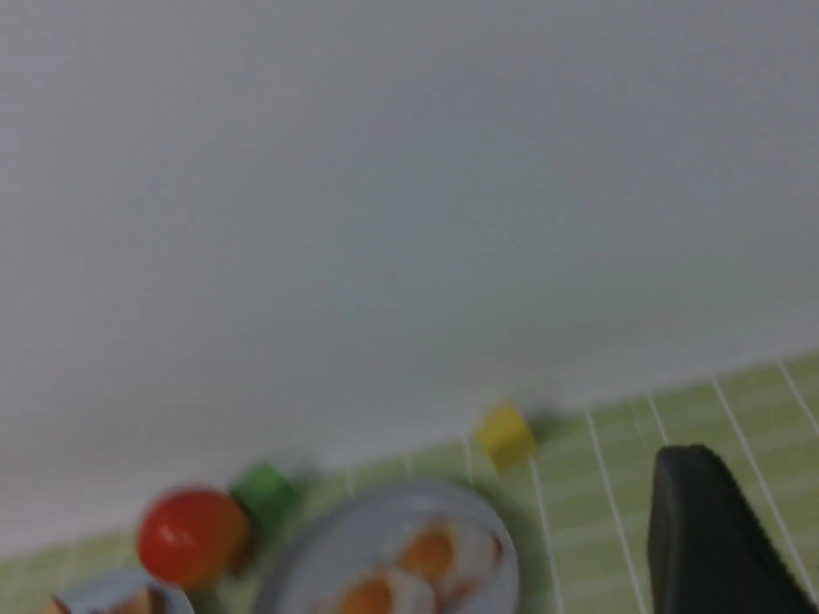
Question: Width of the yellow block please. In cm, please. Format: JSON
Answer: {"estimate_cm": 3.6}

